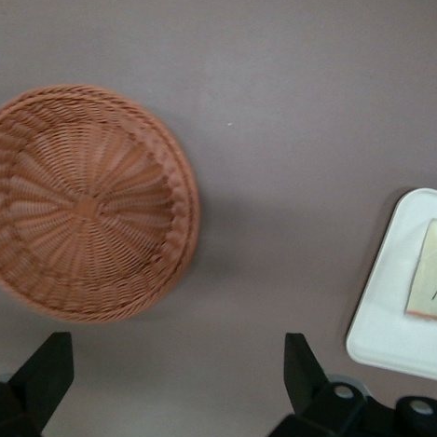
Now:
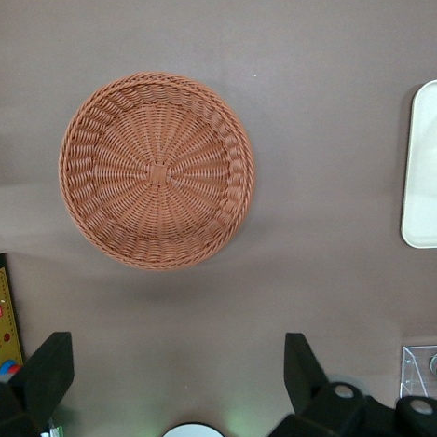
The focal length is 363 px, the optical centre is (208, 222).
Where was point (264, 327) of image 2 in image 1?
[169, 402]
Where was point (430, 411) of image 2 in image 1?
on the gripper
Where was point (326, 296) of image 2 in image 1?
[247, 386]
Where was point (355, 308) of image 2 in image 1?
[275, 406]
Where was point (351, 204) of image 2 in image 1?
[300, 296]
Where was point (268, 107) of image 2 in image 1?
[236, 164]
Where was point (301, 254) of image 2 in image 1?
[231, 335]
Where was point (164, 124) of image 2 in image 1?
[107, 151]
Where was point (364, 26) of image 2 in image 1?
[367, 105]
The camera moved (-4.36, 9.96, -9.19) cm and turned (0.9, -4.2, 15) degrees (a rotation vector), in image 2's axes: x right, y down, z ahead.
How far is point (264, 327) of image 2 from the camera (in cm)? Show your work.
In image 1: (169, 402)
Lens distortion: small
Without the rotation = (169, 402) rotated by (-0.9, 4.2, -15) degrees = (244, 410)
Parallax in y = 410 - 327 = 83 px
Pixels from centre = 410 - 222 = 188 px
Depth = (focal length · move down - pixels from centre · move ahead) / parallax = (363 · 9.96 - 188 · (-9.19)) / 83 = (3615.48 - (-1727.72)) / 83 = 5343.2 / 83 = 64.4 cm
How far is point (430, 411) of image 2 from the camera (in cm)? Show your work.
In image 1: it moves with the camera, so can't triangulate
Estimated depth ≈ 9.3 cm
